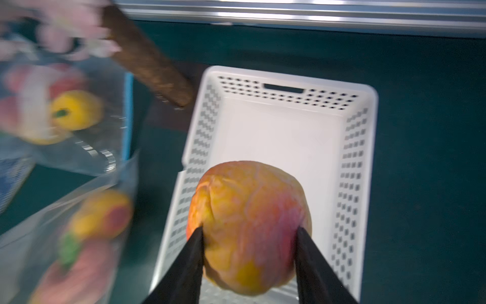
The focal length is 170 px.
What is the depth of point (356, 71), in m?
0.315
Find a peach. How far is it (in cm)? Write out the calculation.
Location: (248, 207)
Opposite edges: (190, 204), (294, 246)
Span in the image = √((294 - 190)² + (246 - 204)²) = 112 px
Real span ≈ 5.7 cm
Depth = focal length × real span / span in the image = 170 × 5.7 / 112 = 8.7 cm
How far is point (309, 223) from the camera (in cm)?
9.9
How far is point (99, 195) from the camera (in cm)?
29.5
